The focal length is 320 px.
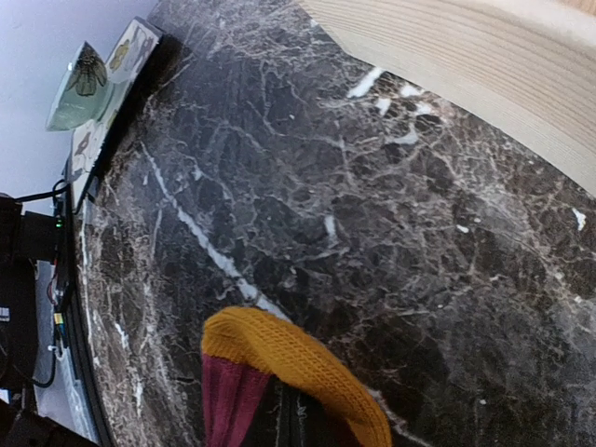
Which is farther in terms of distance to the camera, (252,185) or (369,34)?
(252,185)

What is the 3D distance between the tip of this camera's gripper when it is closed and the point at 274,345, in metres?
0.021

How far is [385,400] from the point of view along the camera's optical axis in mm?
86

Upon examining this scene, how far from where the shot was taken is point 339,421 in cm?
7.8

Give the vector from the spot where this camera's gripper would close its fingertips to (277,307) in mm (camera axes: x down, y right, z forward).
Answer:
(-20, -5, 27)

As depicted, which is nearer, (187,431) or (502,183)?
(502,183)

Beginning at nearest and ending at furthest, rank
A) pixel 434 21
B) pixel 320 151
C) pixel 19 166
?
pixel 434 21 < pixel 320 151 < pixel 19 166

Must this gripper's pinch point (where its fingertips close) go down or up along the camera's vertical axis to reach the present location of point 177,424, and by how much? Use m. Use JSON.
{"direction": "down", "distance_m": 0.060}

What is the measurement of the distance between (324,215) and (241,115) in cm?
7.8

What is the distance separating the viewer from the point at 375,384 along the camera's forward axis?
0.294 ft

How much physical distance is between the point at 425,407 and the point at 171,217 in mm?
163

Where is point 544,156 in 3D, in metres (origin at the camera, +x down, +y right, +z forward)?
(-0.019, 0.071, 0.068)

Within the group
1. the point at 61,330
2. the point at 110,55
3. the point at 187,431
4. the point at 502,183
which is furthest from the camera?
the point at 110,55

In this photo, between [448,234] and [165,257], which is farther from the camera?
[165,257]

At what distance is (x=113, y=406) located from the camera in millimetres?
205

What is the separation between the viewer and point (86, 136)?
0.368 metres

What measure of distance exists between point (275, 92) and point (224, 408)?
14.0 cm

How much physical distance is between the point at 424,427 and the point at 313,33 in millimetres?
169

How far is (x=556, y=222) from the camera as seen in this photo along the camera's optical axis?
0.215 ft

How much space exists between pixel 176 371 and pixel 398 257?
0.133m

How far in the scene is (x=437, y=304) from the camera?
0.084 metres

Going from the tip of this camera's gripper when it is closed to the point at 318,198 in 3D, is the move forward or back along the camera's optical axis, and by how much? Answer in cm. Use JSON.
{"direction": "forward", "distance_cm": 2.4}

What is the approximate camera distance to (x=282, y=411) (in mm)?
71

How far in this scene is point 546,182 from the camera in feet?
0.225

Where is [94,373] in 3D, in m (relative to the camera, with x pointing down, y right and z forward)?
(0.139, -0.182, 0.237)

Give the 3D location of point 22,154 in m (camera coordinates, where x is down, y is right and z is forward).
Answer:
(-0.131, -0.500, 0.444)

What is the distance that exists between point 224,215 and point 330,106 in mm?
70
